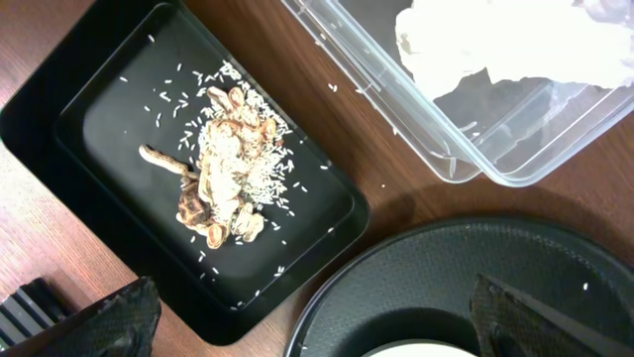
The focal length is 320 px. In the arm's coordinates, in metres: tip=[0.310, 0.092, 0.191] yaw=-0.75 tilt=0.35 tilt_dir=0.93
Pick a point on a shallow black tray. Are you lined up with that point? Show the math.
Shallow black tray: pixel (109, 109)
Spot straight below the gripper: (326, 192)
Gap right in the image ≈ -0.198 m
Gap up in the image ≈ 0.074 m
Image right, in the arm's axes = (cos(yaw), sin(yaw)) = (cos(-0.75), sin(-0.75)) = (0.732, -0.682)
Image up, in the arm's axes = (-sin(yaw), cos(yaw)) = (0.682, 0.732)
Move = gap right × image right + gap up × image up = -0.198 × (0.732, -0.682) + 0.074 × (0.682, 0.732) = (-0.094, 0.189) m
New position = tip + move = (0.310, 0.092) + (-0.094, 0.189) = (0.216, 0.281) m
Length of the move = √((-0.094)² + 0.189²) = 0.211 m
Lined up (within 0.02 m)? 0.211 ≥ 0.02, so no
